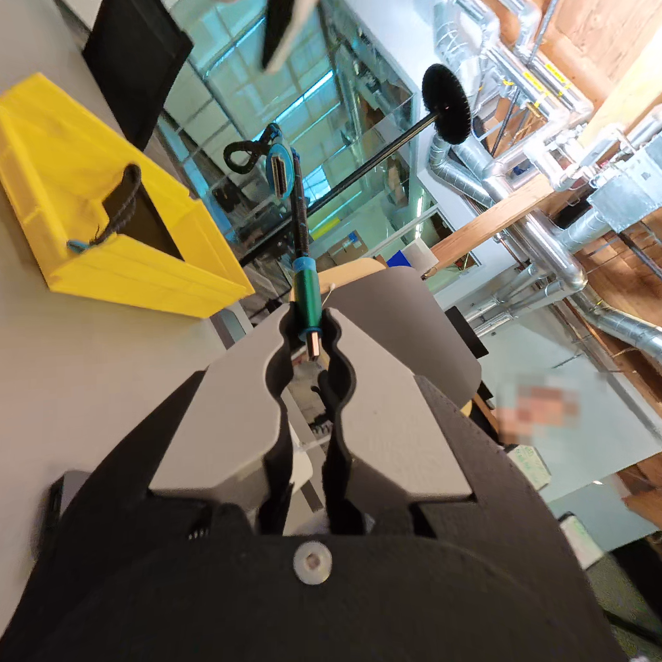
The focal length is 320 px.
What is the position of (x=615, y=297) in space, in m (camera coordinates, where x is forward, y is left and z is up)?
(3.605, -2.990, 0.330)

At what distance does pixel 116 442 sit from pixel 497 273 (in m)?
4.32

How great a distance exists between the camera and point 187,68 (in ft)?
14.19

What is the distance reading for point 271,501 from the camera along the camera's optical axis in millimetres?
396

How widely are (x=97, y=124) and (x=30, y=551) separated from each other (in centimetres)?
45.1

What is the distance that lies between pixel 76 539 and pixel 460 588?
0.208ft

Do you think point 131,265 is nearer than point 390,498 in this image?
No

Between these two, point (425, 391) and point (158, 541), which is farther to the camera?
point (425, 391)

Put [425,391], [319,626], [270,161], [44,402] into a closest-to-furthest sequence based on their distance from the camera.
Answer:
[319,626] → [425,391] → [270,161] → [44,402]

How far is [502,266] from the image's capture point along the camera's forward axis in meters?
3.94

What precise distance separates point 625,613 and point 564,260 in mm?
6046

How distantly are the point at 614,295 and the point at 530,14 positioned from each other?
2703 millimetres

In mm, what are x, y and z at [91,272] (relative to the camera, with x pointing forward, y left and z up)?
(307, 240, 57)

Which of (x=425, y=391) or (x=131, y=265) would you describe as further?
(x=131, y=265)

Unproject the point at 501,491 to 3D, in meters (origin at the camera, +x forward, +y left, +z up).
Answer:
(0.065, -0.034, -0.033)

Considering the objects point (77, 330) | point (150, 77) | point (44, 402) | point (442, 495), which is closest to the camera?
point (442, 495)

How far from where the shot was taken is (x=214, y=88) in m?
4.67

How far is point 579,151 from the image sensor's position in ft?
8.28

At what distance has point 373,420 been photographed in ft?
0.26

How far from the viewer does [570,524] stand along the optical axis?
139.5 cm

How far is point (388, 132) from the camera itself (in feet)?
11.86

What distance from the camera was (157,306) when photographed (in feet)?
1.43

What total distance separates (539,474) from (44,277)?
5.886 feet
